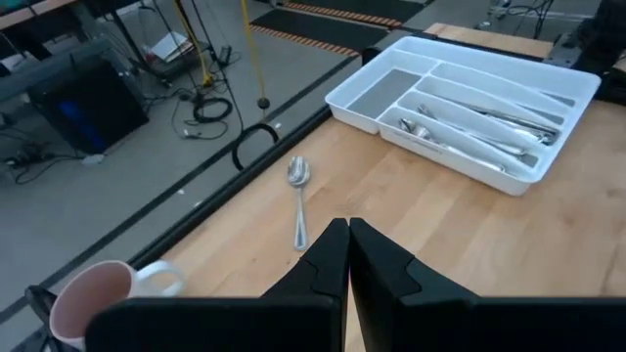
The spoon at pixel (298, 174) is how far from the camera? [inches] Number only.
21.4

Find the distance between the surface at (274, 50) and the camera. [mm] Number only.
2828

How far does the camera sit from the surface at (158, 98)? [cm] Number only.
257.4

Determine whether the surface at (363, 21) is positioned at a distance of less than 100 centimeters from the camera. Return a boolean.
False

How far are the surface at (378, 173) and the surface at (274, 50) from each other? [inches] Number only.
102.6

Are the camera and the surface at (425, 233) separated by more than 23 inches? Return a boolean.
False

